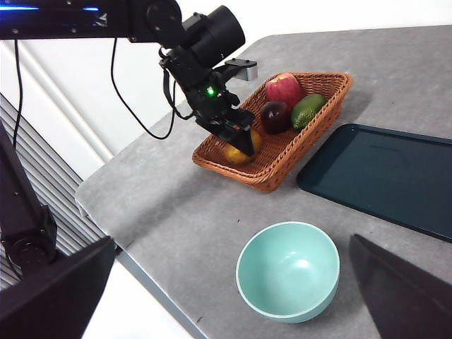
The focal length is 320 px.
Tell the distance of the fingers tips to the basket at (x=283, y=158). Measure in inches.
14.9 inches.
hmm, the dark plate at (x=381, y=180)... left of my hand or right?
Right.
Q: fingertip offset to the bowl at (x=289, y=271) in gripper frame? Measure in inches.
Right by 2.8 inches, down by 7.7 inches, forward by 8.8 inches.
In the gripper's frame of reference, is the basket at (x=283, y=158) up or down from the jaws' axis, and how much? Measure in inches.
Down by 3.6 inches.
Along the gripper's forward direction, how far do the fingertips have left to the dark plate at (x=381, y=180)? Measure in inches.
12.6 inches.
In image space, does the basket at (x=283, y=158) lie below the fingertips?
No.
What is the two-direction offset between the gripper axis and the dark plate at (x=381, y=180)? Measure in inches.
Right by 8.5 inches, down by 4.4 inches.
